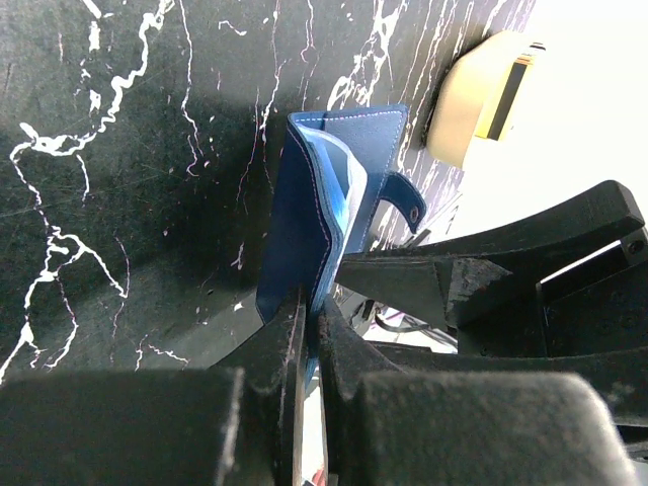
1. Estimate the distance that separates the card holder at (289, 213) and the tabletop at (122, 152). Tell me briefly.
Just about 2.4 in.
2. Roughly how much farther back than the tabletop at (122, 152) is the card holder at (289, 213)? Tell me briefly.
Just about 1.4 in.
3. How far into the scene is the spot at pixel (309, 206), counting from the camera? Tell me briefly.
The depth is 5.3 in.
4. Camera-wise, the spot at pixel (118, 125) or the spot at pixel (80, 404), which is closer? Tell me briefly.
The spot at pixel (80, 404), it seems.
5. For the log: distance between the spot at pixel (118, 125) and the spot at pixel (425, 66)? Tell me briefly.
That's roughly 10.0 in.
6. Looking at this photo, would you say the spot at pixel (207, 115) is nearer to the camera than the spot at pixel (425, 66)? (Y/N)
Y
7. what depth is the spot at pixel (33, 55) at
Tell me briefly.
Maybe 3.4 in.
